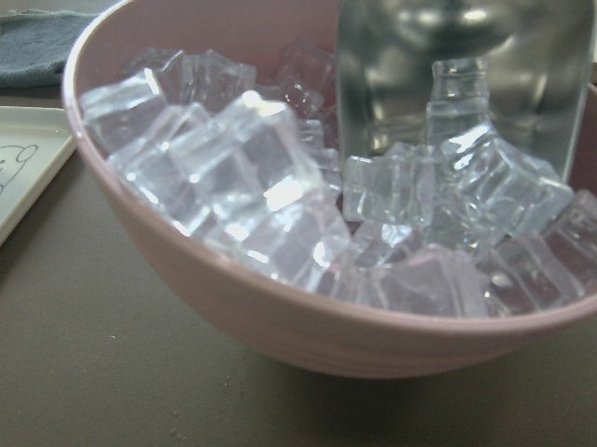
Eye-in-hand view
- I wonder if point (79, 159) is further away from the camera than point (576, 190).
Options: No | Yes
- Yes
- From the camera, how far is point (48, 144)?
Options: 98 mm | 56 mm | 305 mm | 173 mm
- 305 mm
- Estimate the distance between the camera and point (12, 166).
Options: 503 mm | 292 mm
- 292 mm
